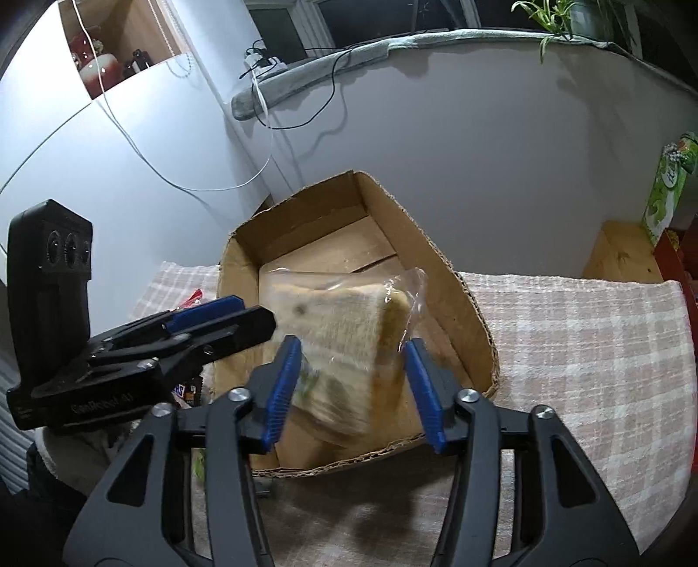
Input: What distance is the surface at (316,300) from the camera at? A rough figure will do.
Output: 135 mm
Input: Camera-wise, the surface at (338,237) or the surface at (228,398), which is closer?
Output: the surface at (228,398)
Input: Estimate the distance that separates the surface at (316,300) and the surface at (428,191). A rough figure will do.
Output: 555 mm
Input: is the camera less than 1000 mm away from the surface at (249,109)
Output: yep
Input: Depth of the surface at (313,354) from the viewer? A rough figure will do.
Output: 127 mm
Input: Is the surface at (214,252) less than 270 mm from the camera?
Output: nope
